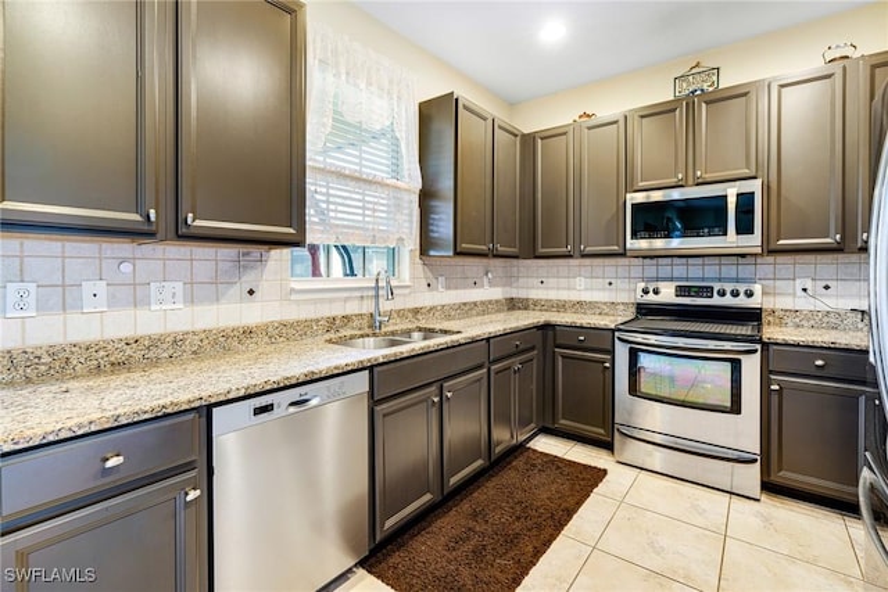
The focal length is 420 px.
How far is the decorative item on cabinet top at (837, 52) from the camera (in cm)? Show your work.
Edges: (821, 56), (857, 47)
Physical size ≈ 21.1 cm
Size in the image = √((857 − 821)² + (56 − 47)²) = 37 px
Depth = focal length × physical size ÷ size in the image = 420 × 21.1 ÷ 37 = 239.5 cm
